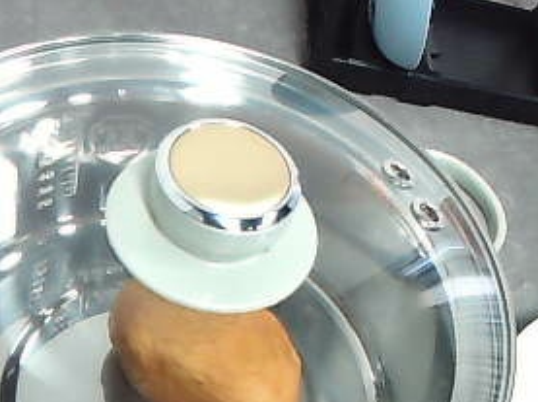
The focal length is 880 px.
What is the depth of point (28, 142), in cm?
36.3
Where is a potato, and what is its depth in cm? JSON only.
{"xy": [216, 373], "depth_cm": 34.3}
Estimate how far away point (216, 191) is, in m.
0.273
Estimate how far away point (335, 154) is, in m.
0.398
